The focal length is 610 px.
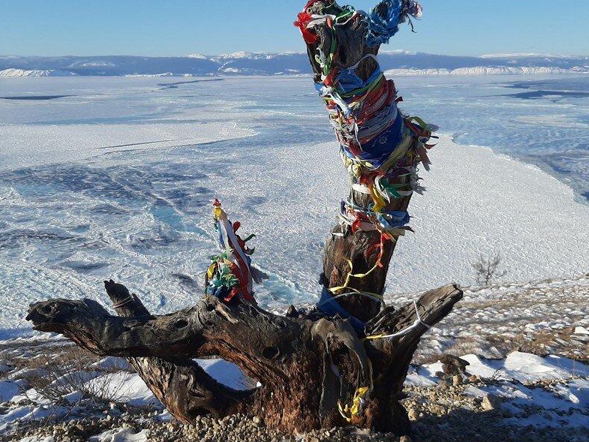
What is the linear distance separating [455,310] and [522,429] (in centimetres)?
565

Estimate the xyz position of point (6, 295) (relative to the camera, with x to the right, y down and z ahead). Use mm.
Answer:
(-6421, 1644, 14021)

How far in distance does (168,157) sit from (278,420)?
92.2 feet

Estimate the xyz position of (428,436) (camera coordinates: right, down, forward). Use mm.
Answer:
(679, 1084, 3123)

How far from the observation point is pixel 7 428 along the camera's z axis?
349 cm

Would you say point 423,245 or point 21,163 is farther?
point 21,163

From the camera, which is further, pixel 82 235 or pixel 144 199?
pixel 144 199

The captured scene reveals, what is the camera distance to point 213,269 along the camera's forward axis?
9.99 feet

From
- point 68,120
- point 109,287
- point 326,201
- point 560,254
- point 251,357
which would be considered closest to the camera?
point 251,357

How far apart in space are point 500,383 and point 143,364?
236cm

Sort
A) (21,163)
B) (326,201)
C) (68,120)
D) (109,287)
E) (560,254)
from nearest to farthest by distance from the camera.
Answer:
(109,287), (560,254), (326,201), (21,163), (68,120)

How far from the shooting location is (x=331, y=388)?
2.92 m

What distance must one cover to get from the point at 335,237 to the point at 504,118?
145 feet

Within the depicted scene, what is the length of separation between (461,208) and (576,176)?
6.65m

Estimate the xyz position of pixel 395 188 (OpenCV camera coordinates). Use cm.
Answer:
(46, -15, 277)

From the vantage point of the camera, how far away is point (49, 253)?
643 inches

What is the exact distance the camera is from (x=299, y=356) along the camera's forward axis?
9.53 feet

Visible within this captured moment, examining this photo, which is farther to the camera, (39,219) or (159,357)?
(39,219)

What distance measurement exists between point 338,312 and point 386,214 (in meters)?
0.57

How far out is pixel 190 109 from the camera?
5676 cm

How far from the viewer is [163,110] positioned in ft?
182

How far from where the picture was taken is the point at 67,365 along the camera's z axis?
5.82m

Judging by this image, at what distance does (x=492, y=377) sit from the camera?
4352 millimetres
